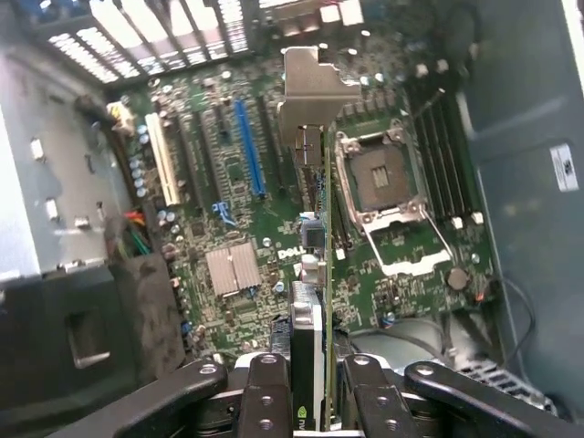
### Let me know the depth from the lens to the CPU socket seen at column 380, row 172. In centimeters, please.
Around 34.7 cm

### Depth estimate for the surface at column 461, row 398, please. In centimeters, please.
Around 8.7 cm

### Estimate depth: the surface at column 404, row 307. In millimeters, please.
Around 350 mm

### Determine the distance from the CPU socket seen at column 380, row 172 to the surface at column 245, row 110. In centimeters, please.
Around 14.2 cm

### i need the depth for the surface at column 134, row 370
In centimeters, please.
Around 22.9 cm

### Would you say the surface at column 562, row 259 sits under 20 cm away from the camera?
No

